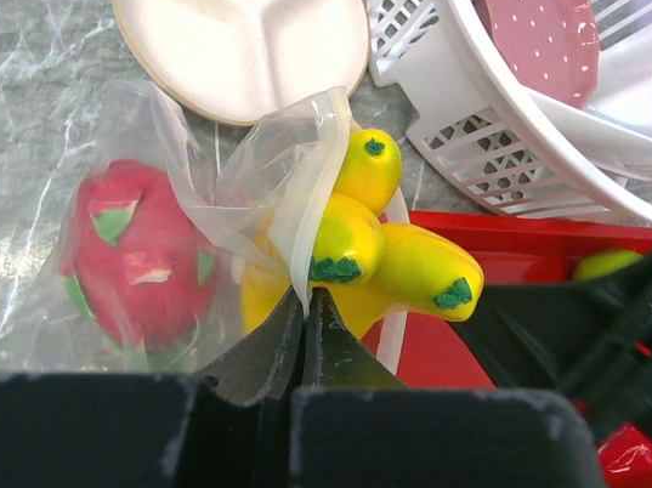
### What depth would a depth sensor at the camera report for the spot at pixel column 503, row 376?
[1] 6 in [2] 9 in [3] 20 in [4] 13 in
2

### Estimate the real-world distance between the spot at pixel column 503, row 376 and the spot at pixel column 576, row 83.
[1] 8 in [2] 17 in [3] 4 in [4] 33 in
2

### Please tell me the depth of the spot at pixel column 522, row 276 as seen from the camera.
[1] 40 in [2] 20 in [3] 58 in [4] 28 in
2

